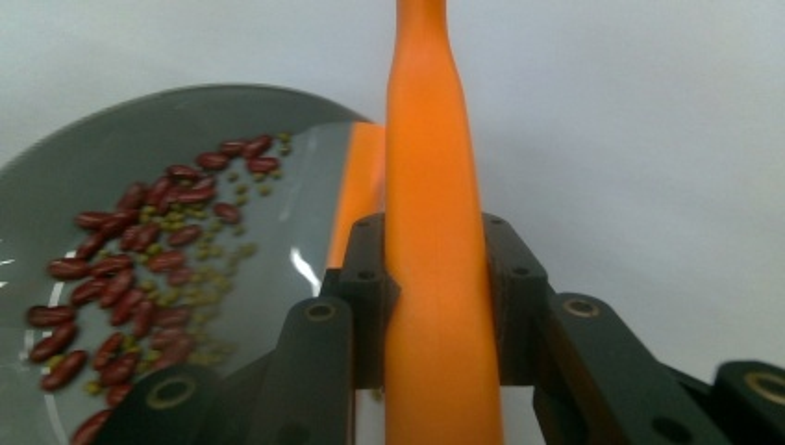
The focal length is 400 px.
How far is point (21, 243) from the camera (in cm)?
16.0
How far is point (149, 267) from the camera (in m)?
0.165
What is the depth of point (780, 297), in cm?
14.2
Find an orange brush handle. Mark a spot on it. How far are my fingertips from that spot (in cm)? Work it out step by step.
Where the fingertips would meet: at (423, 245), depth ≈ 11.2 cm
Orange brush handle: at (443, 408), depth ≈ 7.1 cm
Ahead = object depth - fingertip depth = 7.1 - 11.2 = -4.1 cm
Right of the fingertips ≈ 0.0 cm
Down from the fingertips ≈ 2.6 cm
Straight-line distance = √(ahead² + right² + down²) = √((-4.1)² + 0.0² + 2.6²) = 4.9 cm
